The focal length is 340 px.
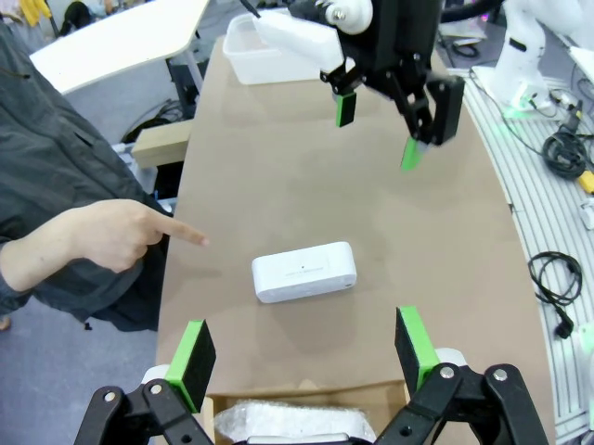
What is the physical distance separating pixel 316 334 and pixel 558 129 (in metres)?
0.923

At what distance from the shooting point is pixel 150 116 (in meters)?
2.078

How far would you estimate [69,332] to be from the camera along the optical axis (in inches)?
54.93

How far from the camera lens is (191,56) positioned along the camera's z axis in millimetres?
1153

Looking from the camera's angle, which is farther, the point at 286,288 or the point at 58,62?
the point at 58,62

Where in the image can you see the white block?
[305, 271]

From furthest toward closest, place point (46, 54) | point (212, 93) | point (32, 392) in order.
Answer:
point (32, 392)
point (46, 54)
point (212, 93)

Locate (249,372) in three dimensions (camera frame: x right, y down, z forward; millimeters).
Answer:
(-71, 200, 437)

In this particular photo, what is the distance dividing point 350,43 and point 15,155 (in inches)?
19.20

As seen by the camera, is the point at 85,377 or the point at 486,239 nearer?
the point at 486,239

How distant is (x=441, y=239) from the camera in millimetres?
506

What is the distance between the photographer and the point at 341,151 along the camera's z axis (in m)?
0.606

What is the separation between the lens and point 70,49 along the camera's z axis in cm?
106.3

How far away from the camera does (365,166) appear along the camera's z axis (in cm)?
58.7

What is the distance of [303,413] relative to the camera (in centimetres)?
33.6

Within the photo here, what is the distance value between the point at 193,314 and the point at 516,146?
85.5cm

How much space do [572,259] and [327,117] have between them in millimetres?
628

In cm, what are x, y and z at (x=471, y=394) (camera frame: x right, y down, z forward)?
(5.2, 5.1, 8.5)
